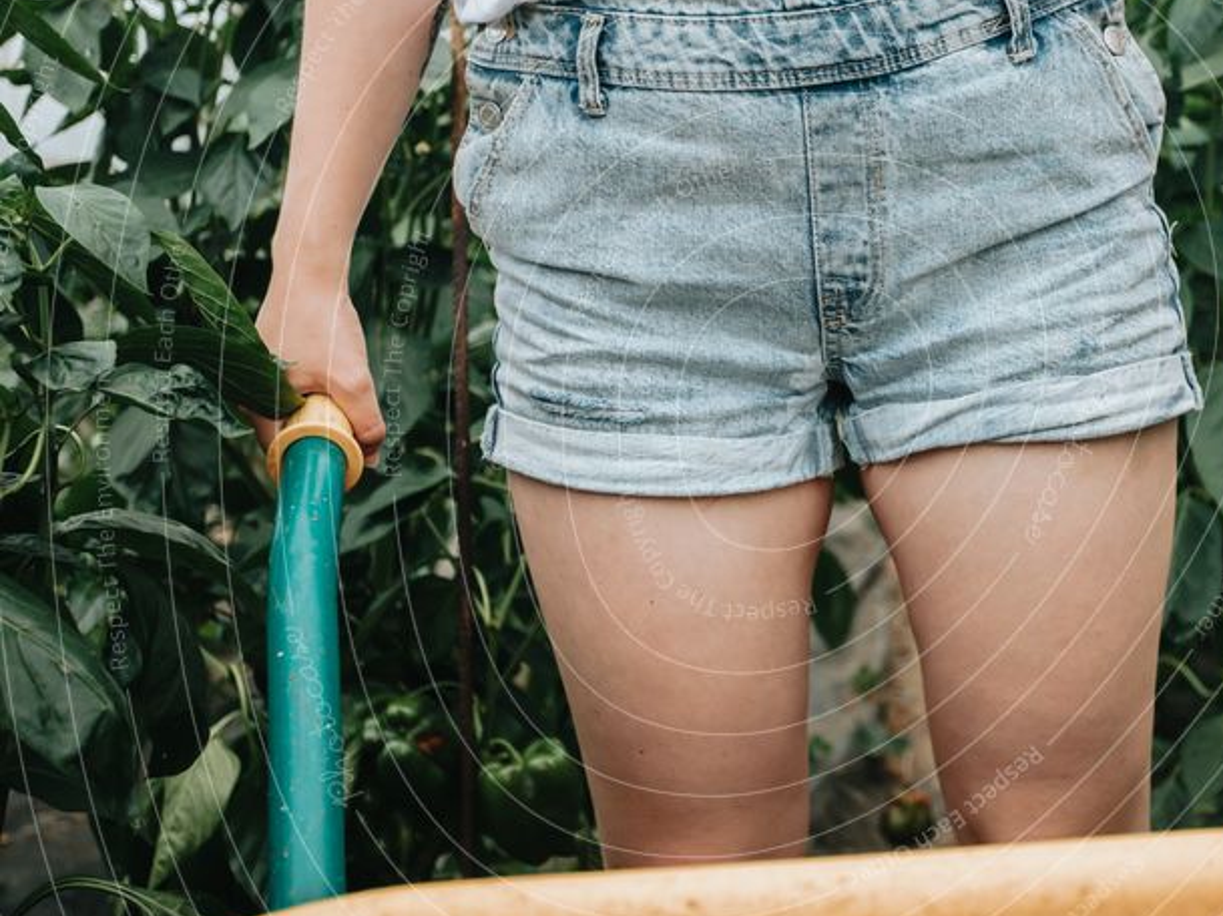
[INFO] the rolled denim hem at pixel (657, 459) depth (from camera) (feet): 4.6
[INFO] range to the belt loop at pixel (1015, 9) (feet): 4.4
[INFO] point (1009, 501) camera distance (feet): 4.5
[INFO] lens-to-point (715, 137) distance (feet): 4.4
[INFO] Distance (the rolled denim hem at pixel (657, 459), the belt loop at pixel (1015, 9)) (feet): 1.0
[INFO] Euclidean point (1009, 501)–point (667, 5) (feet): 1.0
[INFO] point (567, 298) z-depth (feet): 4.5
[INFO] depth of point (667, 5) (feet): 4.4
